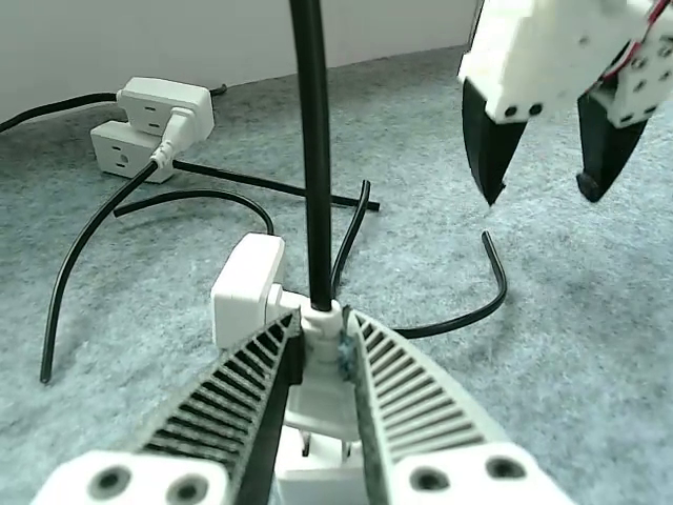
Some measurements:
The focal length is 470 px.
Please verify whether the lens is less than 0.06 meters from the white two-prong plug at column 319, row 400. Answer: Nope
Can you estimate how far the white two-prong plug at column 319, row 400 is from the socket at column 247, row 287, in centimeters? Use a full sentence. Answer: The segment joining the socket at column 247, row 287 and the white two-prong plug at column 319, row 400 has a length of 6.3 centimeters.
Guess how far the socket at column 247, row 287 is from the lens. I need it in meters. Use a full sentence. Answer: The estimated depth of the socket at column 247, row 287 from the camera is 0.178 meters.
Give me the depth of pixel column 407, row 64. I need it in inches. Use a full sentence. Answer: Pixel column 407, row 64 appears at a camera distance of 20.9 inches.
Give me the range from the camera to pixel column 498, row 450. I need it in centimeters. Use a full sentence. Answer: Measured from the camera, pixel column 498, row 450 is 7.7 centimeters away.
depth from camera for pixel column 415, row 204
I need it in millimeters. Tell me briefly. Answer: Pixel column 415, row 204 is at a depth of 287 millimeters.
